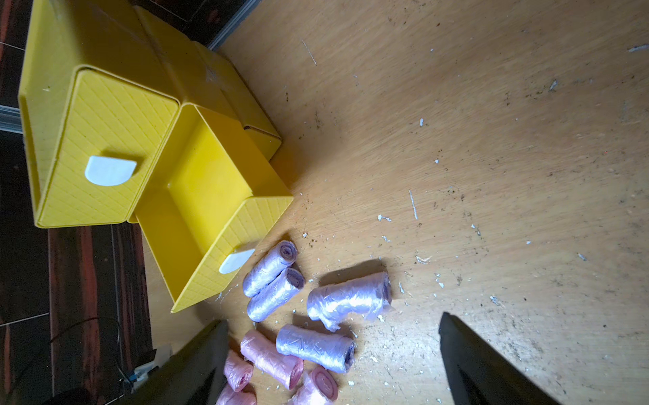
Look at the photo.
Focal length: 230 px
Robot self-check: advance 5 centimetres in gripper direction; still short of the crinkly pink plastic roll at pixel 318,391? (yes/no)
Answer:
yes
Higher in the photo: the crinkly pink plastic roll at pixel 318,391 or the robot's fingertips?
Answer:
the robot's fingertips
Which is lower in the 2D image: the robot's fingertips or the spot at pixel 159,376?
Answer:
the spot at pixel 159,376
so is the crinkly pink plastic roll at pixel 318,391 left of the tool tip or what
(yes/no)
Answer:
yes
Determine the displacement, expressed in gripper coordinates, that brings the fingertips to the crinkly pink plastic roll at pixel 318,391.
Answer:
left by 1.4 centimetres, down by 23.8 centimetres, forward by 9.1 centimetres
